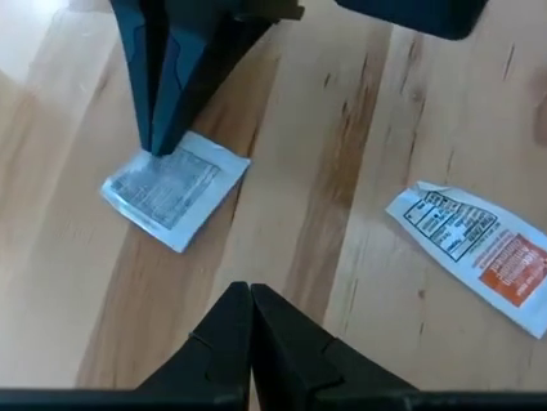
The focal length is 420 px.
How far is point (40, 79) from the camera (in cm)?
21.8
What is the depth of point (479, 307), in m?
0.142
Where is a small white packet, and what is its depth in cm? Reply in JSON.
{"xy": [512, 264], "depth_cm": 14.3}
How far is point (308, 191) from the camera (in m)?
0.168
